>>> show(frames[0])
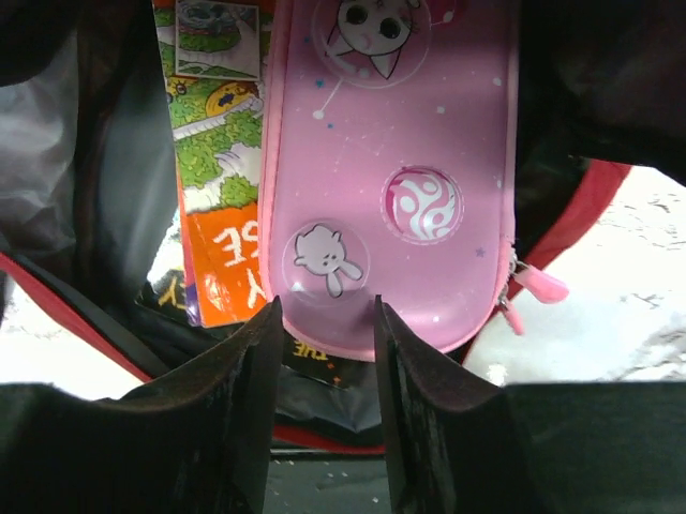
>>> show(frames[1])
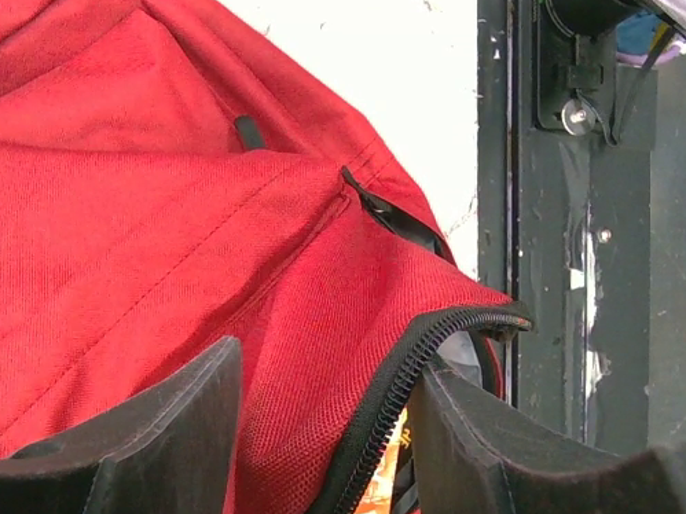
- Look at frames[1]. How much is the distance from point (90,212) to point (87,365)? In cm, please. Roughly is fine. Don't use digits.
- Eight centimetres.
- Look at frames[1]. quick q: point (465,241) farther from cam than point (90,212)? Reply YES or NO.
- YES.
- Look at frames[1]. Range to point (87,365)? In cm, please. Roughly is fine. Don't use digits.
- Twenty-seven centimetres.
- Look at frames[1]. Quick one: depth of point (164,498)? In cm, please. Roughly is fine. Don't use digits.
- Eight centimetres.
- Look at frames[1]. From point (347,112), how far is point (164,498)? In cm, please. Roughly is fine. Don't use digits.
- Thirty-one centimetres.
